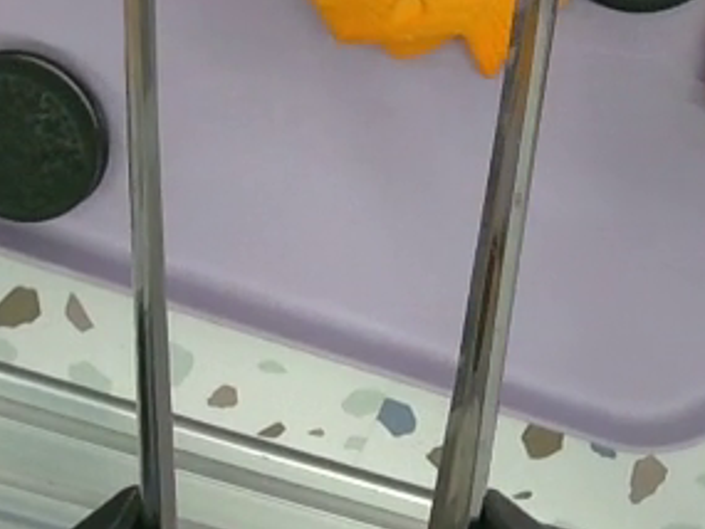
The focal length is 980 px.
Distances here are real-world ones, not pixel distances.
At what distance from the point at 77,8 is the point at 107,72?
18 millimetres

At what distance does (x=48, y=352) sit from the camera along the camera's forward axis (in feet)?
1.030

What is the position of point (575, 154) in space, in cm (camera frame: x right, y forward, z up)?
(6.1, 27.7, 3.0)

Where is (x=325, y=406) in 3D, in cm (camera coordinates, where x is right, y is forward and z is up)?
(-0.9, 32.1, -4.8)

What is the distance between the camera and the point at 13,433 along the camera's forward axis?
1.070 ft

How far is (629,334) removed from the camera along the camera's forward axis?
0.303 meters

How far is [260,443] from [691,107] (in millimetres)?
170

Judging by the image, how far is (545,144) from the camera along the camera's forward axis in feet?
0.907

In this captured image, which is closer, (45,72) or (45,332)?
(45,72)

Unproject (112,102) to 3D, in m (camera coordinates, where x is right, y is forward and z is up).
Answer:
(-0.066, 0.273, 0.044)

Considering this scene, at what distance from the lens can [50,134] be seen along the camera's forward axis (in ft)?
0.868

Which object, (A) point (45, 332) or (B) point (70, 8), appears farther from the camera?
(A) point (45, 332)

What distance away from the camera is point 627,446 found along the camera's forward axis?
31.0 cm

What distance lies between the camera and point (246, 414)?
323 mm

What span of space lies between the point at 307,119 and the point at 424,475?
0.435ft

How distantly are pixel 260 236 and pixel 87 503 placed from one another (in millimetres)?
125

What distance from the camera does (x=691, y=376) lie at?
0.310m

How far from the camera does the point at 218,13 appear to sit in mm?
262

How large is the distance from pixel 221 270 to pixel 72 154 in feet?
0.184

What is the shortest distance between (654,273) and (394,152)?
3.40 inches
